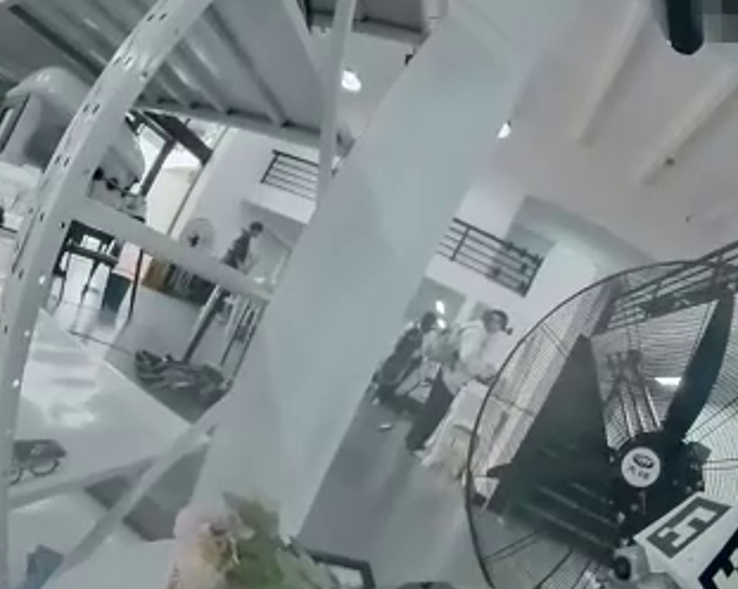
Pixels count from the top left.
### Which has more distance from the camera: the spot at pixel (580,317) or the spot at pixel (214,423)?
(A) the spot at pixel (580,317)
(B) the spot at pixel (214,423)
(B)

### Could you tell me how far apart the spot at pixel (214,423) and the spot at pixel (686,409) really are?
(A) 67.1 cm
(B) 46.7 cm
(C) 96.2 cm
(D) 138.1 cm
(C)

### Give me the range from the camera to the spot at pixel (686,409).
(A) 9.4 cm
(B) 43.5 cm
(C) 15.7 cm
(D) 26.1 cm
(B)

